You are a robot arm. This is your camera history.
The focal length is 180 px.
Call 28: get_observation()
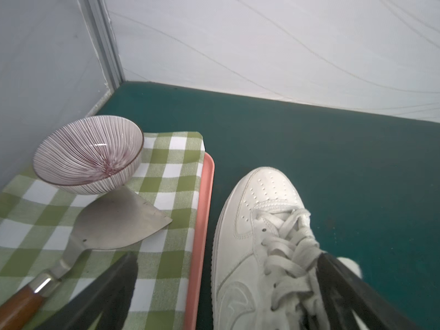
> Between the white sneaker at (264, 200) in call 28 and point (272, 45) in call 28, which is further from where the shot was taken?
point (272, 45) in call 28
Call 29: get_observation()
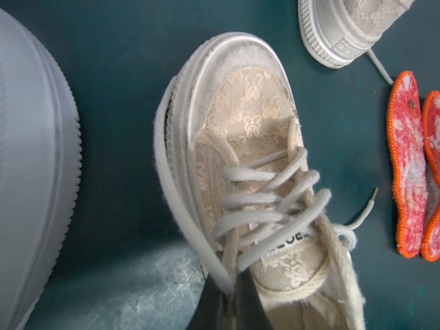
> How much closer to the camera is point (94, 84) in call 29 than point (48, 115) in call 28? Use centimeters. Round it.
19 centimeters
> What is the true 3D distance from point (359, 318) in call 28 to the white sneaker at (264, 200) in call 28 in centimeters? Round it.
13 centimeters
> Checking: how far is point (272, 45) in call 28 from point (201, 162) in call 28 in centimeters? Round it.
26 centimeters
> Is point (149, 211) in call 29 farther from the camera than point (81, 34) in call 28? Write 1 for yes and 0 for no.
0
